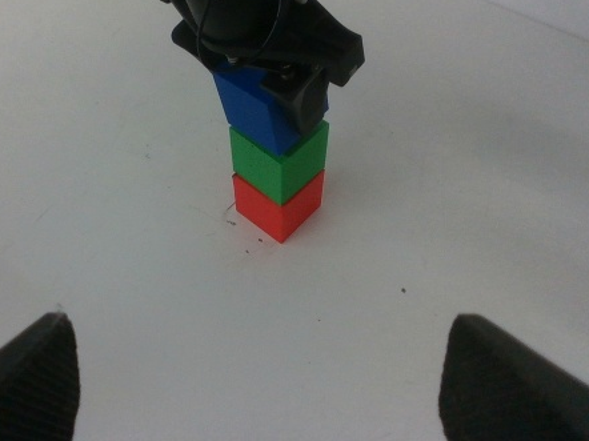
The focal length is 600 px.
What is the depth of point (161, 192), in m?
0.519
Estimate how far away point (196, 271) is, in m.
0.474
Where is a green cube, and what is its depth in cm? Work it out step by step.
Position in the image: (273, 173)
Opposite edges: (234, 168), (324, 161)
Apparent size = sqrt((324 - 234)^2 + (168 - 161)^2) = 90 px
Physical size ≈ 6.7 cm
Distance = focal length * physical size / apparent size = 600 * 6.7 / 90 = 44.7 cm
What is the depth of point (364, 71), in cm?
59.8
